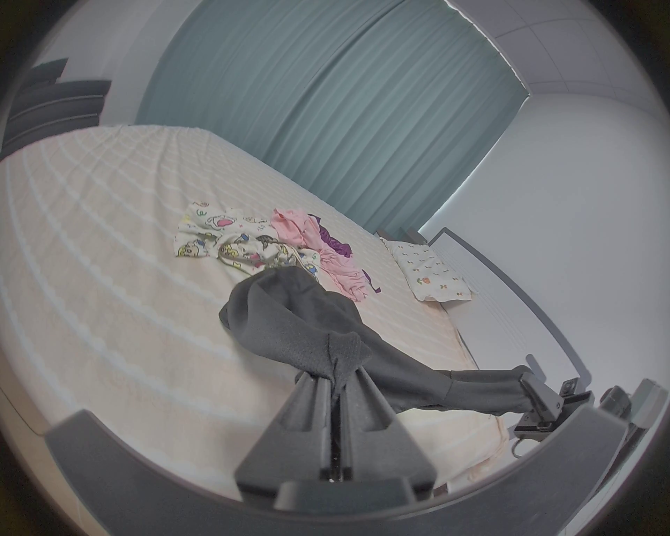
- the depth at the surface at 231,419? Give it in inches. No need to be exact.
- roughly 6 inches
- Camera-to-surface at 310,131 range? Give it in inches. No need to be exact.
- roughly 50 inches
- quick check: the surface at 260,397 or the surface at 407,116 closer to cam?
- the surface at 260,397
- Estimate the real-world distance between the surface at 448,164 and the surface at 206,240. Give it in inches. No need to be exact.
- roughly 78 inches
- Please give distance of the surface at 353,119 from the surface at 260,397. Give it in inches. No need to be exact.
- roughly 68 inches
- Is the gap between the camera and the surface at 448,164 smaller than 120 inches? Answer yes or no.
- yes
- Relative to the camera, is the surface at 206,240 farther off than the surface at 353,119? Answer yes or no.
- no
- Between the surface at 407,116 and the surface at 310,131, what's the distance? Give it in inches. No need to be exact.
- roughly 33 inches
